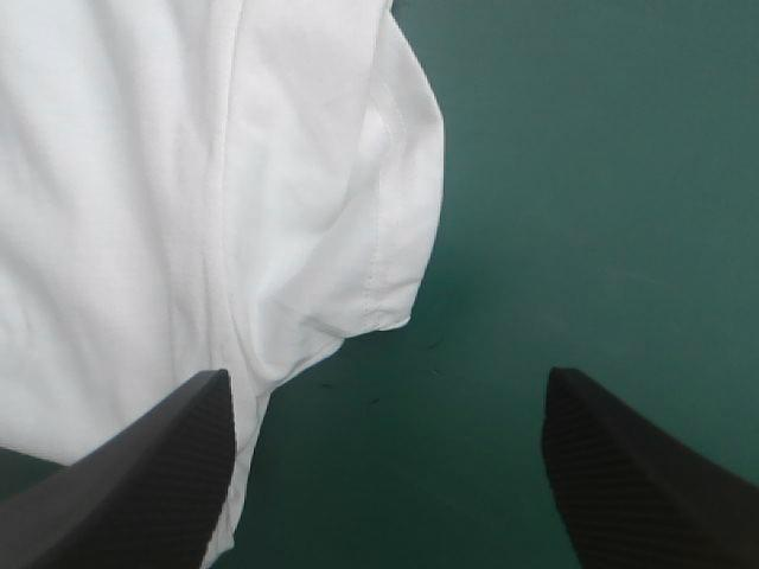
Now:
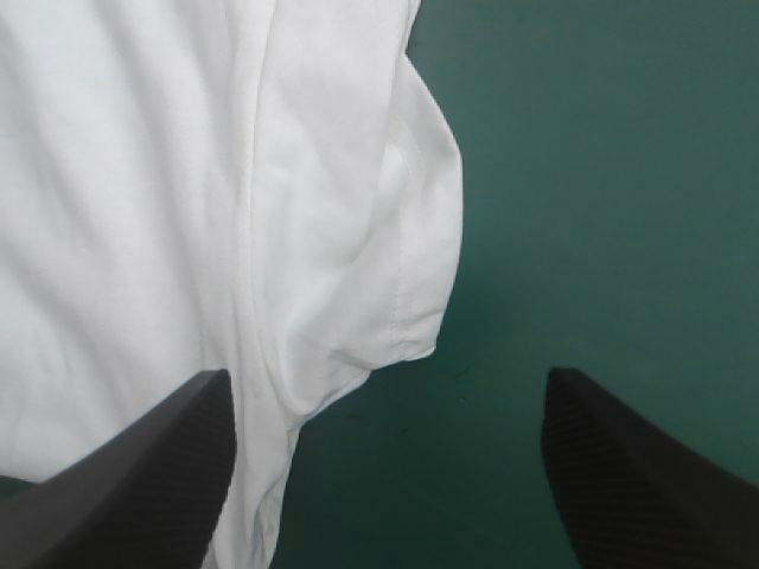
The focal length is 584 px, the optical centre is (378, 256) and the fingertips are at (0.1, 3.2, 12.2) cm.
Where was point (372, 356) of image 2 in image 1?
[346, 324]
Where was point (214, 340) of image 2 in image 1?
[182, 302]
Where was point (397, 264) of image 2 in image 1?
[375, 231]
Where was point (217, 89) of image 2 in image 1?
[192, 39]
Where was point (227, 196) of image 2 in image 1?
[199, 152]
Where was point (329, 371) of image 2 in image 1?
[300, 338]
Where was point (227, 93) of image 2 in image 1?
[202, 43]
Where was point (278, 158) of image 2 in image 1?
[253, 115]
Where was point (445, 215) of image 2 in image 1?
[425, 182]
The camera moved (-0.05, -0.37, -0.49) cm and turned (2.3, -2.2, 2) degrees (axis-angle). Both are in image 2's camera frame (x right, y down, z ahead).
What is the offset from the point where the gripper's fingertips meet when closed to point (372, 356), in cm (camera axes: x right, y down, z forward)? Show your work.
Same point in image 1: (346, 324)
Lens distortion: small
Without the rotation = (346, 324) rotated by (-2.3, 2.2, -2) degrees = (371, 348)
Disparity in y = 348 - 356 = -8 px, too small to triangulate
Estimated depth ~ 19.7 cm
Right of the camera = (x - centre x) * depth / focal length = (372 - 378) * 19.7 / 584 = -0.2 cm
Down from the camera = (y - centre y) * depth / focal length = (356 - 256) * 19.7 / 584 = 3.4 cm
From the fingertips = (right, down, depth) - fingertips = (-0.2, 3.4, 19.7) - (0.1, 3.2, 12.2) = (-0.3, 0.2, 7.5) cm
Is that point where the fingertips would close? no
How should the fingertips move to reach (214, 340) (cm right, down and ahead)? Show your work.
Same point in image 1: (182, 302)
Lens distortion: small
Without the rotation = (182, 302) rotated by (-2.3, 2.2, -2) degrees = (208, 331)
Disparity in y = 331 - 340 = -9 px, too small to triangulate
Estimated depth ~ 21.1 cm
Right of the camera = (x - centre x) * depth / focal length = (214 - 378) * 21.1 / 584 = -5.9 cm
Down from the camera = (y - centre y) * depth / focal length = (340 - 256) * 21.1 / 584 = 3.0 cm
From the fingertips = (right, down, depth) - fingertips = (-5.9, 3.0, 21.1) - (0.1, 3.2, 12.2) = (-6.0, -0.2, 8.9) cm
Is that point where the fingertips would close? no
